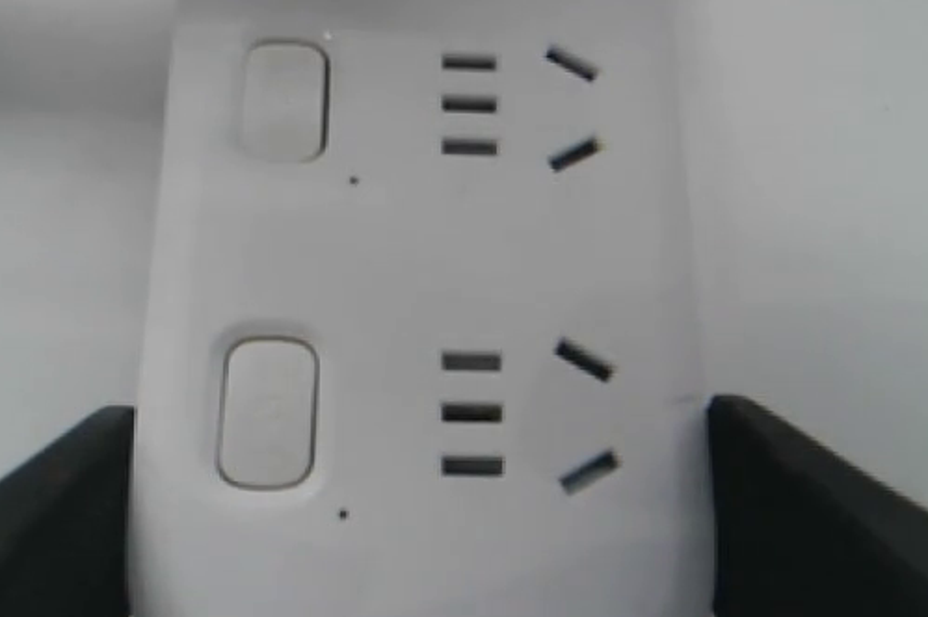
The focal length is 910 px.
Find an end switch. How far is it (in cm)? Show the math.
Pixel: (268, 407)
Endpoints: (264, 490), (270, 339)
Size in the image = sqrt((270 - 264)^2 + (490 - 339)^2) = 151 px
True size ≈ 1.7 cm
Depth = focal length * true size / size in the image = 910 * 1.7 / 151 = 10.2 cm
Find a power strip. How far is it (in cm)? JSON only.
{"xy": [419, 227], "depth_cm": 11.4}
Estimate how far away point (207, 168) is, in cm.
11.5
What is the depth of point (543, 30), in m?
0.123
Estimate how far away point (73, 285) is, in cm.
13.7
